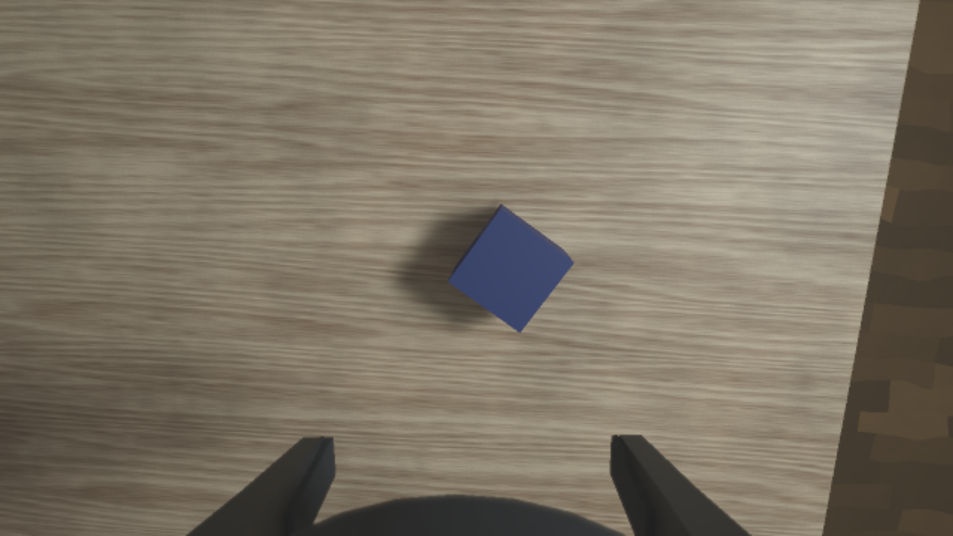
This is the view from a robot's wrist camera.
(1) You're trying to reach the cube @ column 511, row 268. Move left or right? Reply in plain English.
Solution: The answer is right.
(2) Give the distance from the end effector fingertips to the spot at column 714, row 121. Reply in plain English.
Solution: The gap is 9.7 inches.
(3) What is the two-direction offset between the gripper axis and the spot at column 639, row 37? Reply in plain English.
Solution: It needs 3.4 inches right and 5.2 inches up.
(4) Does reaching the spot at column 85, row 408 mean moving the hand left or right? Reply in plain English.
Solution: Going by the photo, left.
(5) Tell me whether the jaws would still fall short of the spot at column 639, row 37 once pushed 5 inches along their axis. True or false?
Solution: true
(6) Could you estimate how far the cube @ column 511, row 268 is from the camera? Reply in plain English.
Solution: 10.7 inches, roughly.
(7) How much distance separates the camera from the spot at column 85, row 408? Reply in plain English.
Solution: I'd estimate 13.6 inches.
